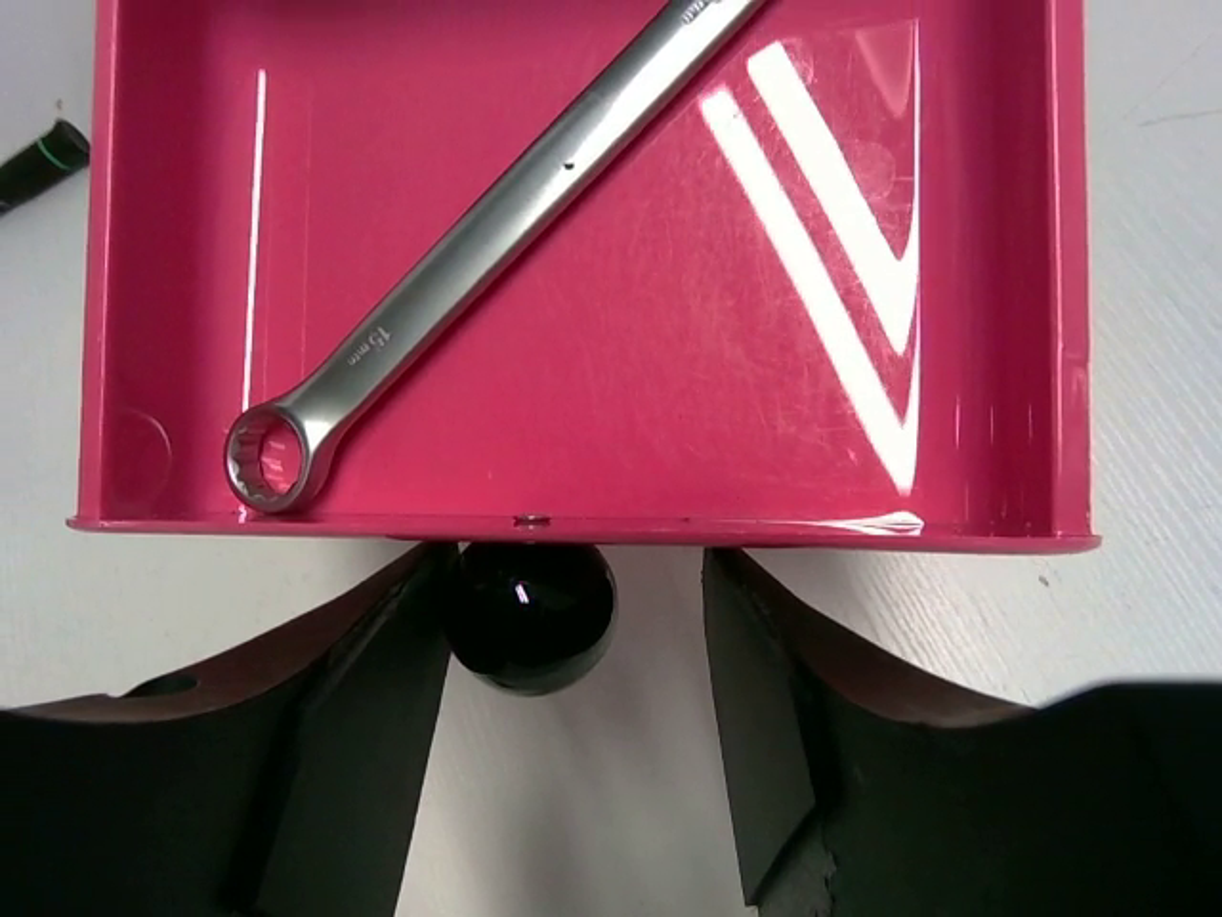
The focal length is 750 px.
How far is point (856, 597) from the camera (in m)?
0.235
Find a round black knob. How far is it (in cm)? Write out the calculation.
Pixel: (531, 616)
Opposite edges: (528, 545), (528, 694)
Apparent size = 694 - 545 = 149 px
Real size: about 2.7 cm
Distance from the camera = focal length * real size / apparent size = 750 * 2.7 / 149 = 13.6 cm
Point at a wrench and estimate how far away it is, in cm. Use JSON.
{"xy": [302, 421], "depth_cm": 14.7}
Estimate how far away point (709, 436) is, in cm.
13.9
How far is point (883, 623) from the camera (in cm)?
23.2
